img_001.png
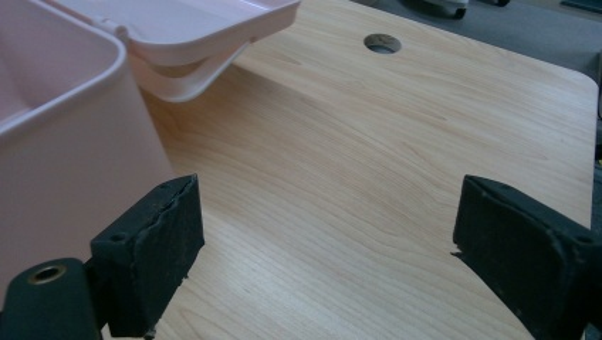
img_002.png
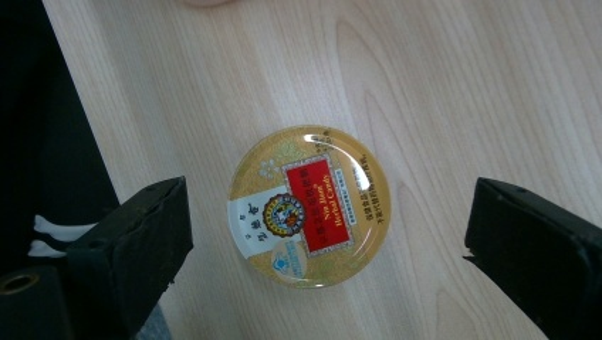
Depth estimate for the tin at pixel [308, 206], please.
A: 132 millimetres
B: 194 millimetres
A
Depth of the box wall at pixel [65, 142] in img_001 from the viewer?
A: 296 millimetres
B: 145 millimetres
B
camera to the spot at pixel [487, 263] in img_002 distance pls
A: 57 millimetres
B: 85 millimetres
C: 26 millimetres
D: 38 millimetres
B
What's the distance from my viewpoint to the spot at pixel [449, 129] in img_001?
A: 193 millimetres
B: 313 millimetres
B
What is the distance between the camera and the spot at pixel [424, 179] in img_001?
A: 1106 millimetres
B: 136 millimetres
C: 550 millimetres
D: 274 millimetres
D
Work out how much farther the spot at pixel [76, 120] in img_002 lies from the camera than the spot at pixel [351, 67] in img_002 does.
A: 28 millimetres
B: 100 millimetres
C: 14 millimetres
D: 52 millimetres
D
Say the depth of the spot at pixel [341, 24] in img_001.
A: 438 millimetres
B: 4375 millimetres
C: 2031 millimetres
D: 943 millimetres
A
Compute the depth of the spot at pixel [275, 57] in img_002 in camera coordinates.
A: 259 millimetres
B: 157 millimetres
B
